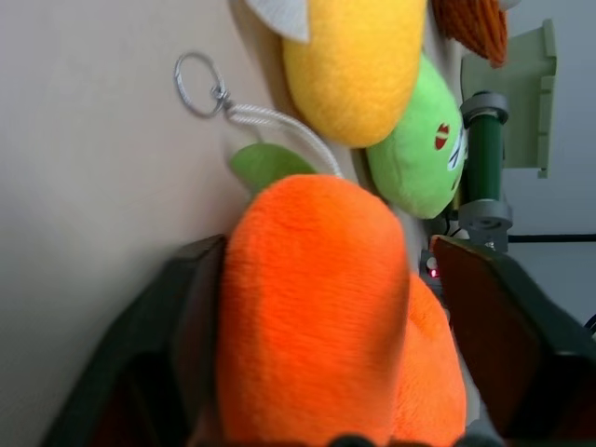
Query: i need the depth for the surface at (101, 98)
Give it in centimeters.
Result: 7.9 cm
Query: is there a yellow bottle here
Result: no
Query: how far away is the toy located at (316, 316) from the surface at (535, 370)
Give it in centimeters.
Result: 4.2 cm
